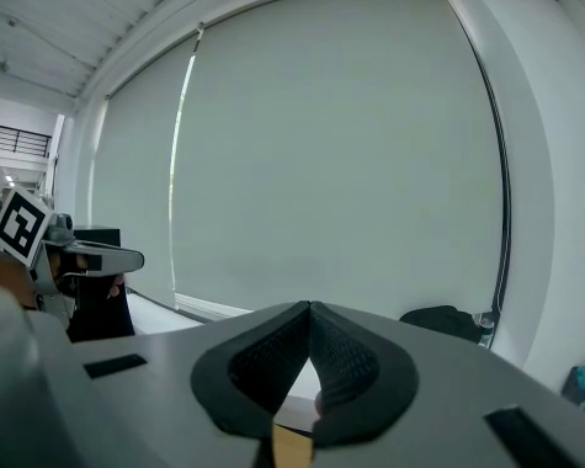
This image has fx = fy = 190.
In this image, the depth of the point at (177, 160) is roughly 94 cm.
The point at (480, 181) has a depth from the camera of 50 cm.
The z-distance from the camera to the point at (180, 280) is 99 cm.
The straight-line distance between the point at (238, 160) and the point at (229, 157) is 6 cm.
